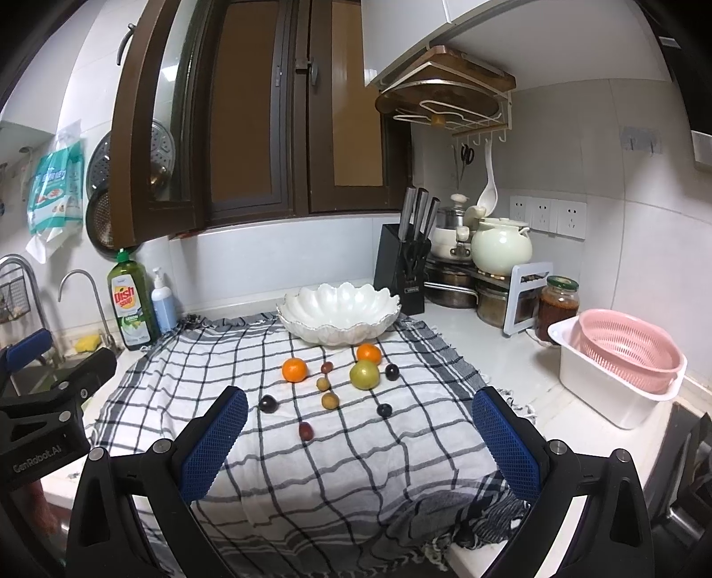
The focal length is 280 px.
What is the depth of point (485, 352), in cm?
52.0
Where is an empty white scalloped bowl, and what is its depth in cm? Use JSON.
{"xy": [337, 314], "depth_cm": 71.0}
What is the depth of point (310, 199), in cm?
76.4
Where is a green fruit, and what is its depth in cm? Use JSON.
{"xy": [365, 374], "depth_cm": 41.4}
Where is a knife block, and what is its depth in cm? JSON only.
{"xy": [404, 270], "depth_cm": 67.3}
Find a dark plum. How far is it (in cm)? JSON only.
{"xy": [269, 404], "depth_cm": 37.2}
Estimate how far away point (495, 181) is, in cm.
70.5
